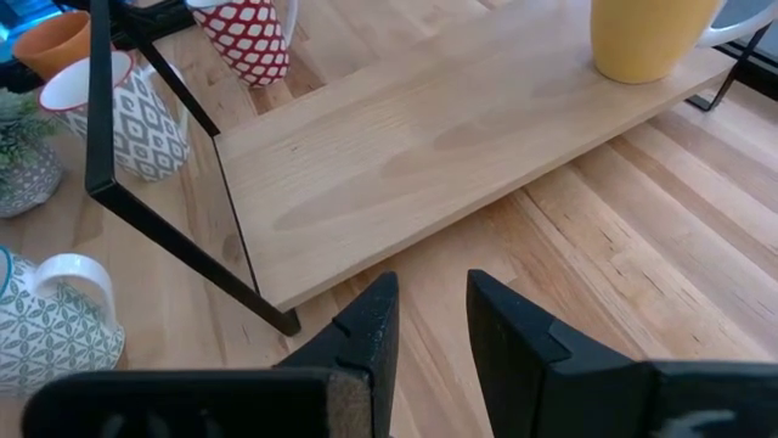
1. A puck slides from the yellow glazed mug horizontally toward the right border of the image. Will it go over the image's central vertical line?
no
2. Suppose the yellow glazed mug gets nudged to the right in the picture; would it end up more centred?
no
